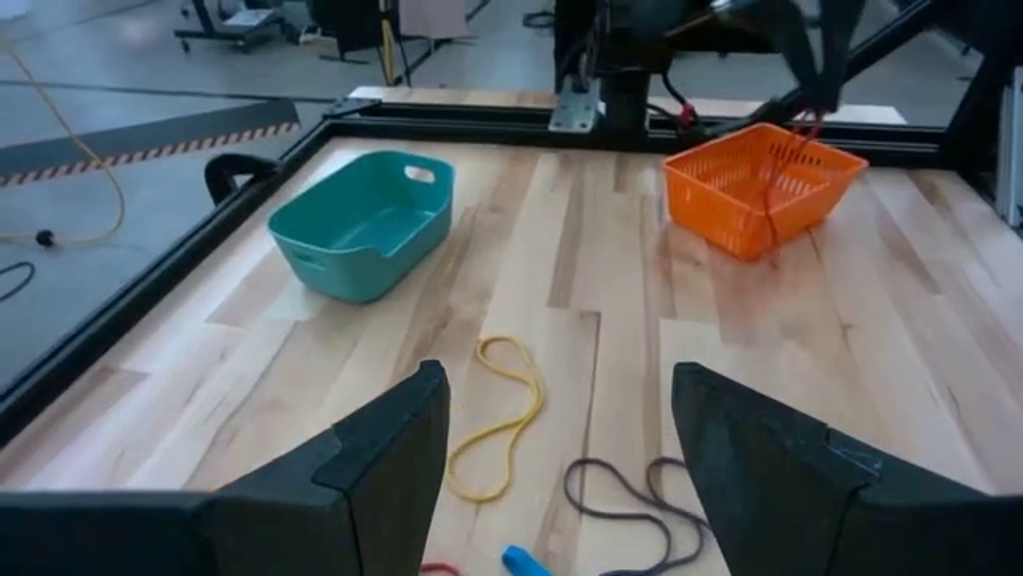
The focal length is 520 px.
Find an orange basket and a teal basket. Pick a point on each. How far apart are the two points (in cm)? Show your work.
Orange basket: at (720, 175), depth ≈ 51.9 cm
Teal basket: at (357, 231), depth ≈ 49.3 cm
Gap across the image ≈ 36.1 cm
Depth gap = 51.9 − 49.3 = 2.6 cm
Distance = √(gap across the image² + depth gap²) = √(36.1² + 2.6²) = 36.2 cm
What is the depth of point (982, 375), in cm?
34.5
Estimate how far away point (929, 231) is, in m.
0.472
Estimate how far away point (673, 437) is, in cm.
31.6
